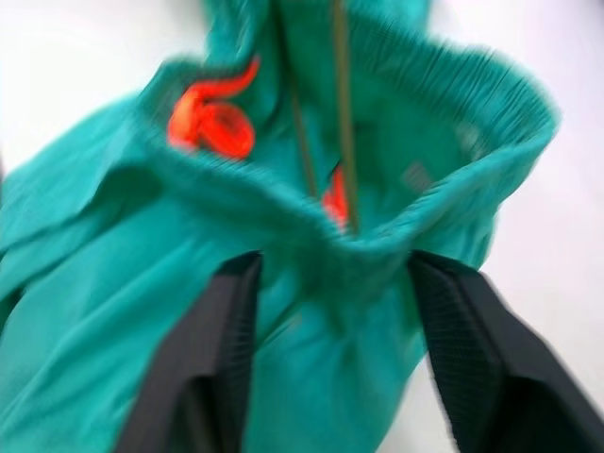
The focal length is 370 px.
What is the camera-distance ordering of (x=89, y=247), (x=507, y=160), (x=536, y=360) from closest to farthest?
(x=536, y=360), (x=507, y=160), (x=89, y=247)

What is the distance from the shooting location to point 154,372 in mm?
61

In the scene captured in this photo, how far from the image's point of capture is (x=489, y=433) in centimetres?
6.4

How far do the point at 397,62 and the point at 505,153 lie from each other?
50mm

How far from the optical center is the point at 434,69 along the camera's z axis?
11.0 cm

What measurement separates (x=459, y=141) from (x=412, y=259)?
47mm

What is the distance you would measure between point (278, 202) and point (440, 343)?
0.150 feet

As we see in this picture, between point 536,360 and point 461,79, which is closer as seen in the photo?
point 536,360

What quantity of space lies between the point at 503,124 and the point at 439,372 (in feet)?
0.222

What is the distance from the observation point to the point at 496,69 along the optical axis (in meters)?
0.100

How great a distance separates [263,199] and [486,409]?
0.059 meters

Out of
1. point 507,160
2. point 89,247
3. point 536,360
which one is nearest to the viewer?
point 536,360

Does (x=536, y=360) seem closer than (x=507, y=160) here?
Yes

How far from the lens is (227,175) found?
84 mm

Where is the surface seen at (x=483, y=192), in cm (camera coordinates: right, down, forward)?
(4.6, -0.8, 9.1)

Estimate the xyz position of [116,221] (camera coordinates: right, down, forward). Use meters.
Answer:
(-0.067, -0.002, 0.137)

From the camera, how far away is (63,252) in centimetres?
13.4

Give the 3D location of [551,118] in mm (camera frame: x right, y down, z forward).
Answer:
(63, -27, 92)

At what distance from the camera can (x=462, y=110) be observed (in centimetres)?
10.9

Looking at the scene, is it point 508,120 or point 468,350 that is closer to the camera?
point 468,350

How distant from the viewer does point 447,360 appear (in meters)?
0.075

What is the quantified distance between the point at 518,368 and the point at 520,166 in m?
0.053

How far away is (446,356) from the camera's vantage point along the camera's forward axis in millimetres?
76
